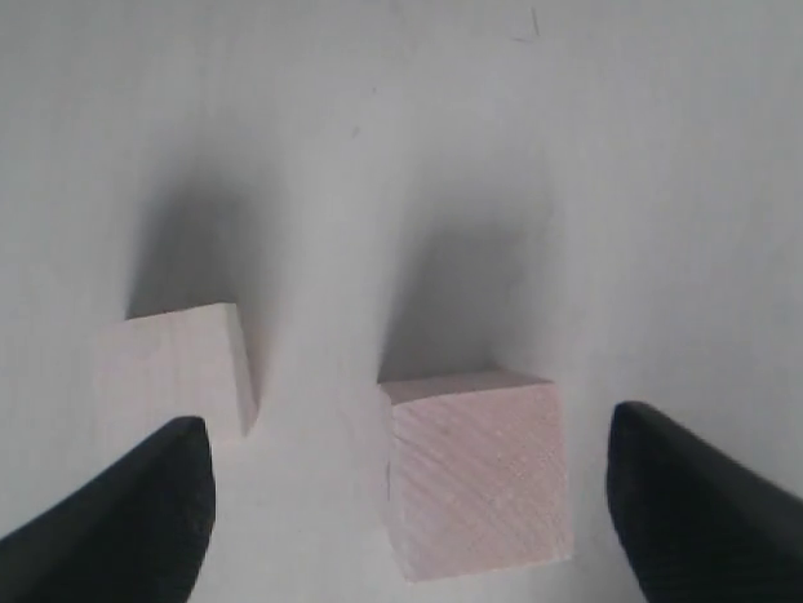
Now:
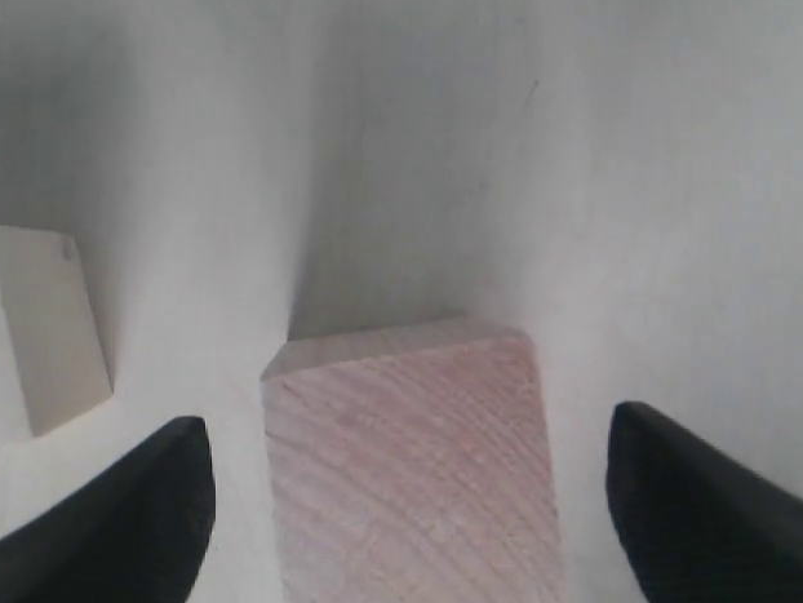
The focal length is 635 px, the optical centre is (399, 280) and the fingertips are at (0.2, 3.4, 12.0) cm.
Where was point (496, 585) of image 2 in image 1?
[531, 536]
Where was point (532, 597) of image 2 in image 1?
[552, 544]
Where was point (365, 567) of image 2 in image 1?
[454, 522]
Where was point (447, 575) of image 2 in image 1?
[501, 529]
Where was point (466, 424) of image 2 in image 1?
[516, 437]
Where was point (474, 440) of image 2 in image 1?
[520, 447]
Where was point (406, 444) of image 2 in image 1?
[480, 448]
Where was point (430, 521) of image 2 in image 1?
[492, 495]
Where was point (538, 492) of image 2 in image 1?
[558, 481]
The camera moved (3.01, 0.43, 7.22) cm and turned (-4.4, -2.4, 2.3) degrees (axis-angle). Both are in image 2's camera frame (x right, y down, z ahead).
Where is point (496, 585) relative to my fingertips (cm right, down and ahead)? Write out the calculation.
In image 1: (531, 536)
Lens distortion: small
Corrected for the turn = (531, 536) rotated by (4.4, 2.4, -2.3) degrees = (564, 477)
Shift in y = 477 − 585 = -108 px
Pixels from centre = 477 − 280 = 197 px
Depth = (focal length × move down − pixels from centre × move ahead) / shift = (635 × 0.43 − 197 × 7.22) / (-108) = (273.05 − 1422.34) / (-108) = -1149.29 / (-108) = 10.6 cm
Right of the camera = (x − centre x) × depth / focal length = (496 − 399) × 10.6 / 635 = 1.6 cm
Down from the camera = (y − centre y) × depth / focal length = (585 − 280) × 10.6 / 635 = 5.1 cm
Offset = (right, down, depth) − fingertips = (1.6, 5.1, 10.6) − (0.2, 3.4, 12.0) = (1.4, 1.7, -1.4) cm
Between the fingers? maybe
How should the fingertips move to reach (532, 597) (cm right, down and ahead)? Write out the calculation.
In image 1: (552, 544)
Lens distortion: small
Corrected for the turn = (552, 544) rotated by (4.4, 2.4, -2.3) degrees = (585, 484)
Shift in y = 484 − 597 = -113 px
Pixels from centre = 484 − 280 = 204 px
Depth = (focal length × move down − pixels from centre × move ahead) / shift = (635 × 0.43 − 204 × 7.22) / (-113) = (273.05 − 1472.88) / (-113) = -1199.83 / (-113) = 10.6 cm
Right of the camera = (x − centre x) × depth / focal length = (532 − 399) × 10.6 / 635 = 2.2 cm
Down from the camera = (y − centre y) × depth / focal length = (597 − 280) × 10.6 / 635 = 5.3 cm
Offset = (right, down, depth) − fingertips = (2.2, 5.3, 10.6) − (0.2, 3.4, 12.0) = (2.0, 1.9, -1.4) cm
Between the fingers? maybe
